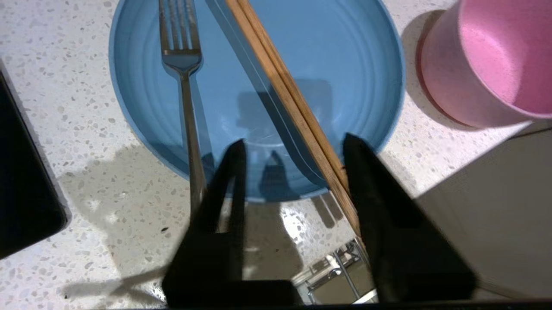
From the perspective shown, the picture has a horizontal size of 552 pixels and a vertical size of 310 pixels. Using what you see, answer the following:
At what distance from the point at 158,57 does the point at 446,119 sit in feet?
0.764

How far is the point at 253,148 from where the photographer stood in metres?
0.199

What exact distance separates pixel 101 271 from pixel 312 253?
138 mm

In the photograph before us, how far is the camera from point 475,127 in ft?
0.778

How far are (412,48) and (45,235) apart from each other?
303mm

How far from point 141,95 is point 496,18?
29.2 centimetres

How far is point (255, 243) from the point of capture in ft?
0.639

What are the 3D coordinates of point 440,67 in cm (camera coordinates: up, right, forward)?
(6.9, 12.4, 20.8)

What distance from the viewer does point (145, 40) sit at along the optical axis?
0.197 metres

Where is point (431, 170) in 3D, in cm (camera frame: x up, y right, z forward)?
(-0.9, 12.6, 22.5)

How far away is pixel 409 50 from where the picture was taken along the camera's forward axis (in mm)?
240

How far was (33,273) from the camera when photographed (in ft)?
0.561

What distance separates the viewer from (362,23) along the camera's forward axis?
0.219 metres

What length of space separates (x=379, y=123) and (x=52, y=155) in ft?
0.731

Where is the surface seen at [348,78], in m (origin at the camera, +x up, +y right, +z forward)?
(0.063, 0.057, 0.216)

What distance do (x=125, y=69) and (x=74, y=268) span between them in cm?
13.0

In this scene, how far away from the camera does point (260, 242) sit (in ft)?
0.641

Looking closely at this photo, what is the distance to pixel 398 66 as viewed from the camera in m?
0.204
